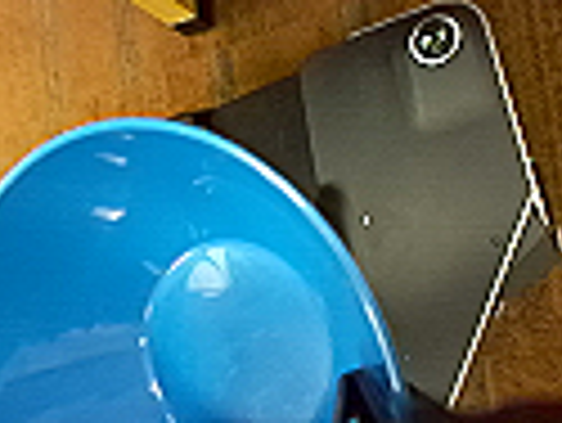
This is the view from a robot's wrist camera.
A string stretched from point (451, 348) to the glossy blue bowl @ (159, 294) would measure 31.8 centimeters.
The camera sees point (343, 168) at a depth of 48.5 centimeters.
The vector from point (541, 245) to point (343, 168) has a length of 22.6 centimeters.
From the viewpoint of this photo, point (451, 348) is 39.7 centimeters away.
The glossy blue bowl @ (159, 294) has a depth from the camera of 19.9 centimeters.
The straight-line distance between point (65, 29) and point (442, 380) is 133.0 centimeters.
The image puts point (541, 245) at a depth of 39.6 centimeters.
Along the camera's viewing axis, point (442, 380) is 39.8 centimeters out.
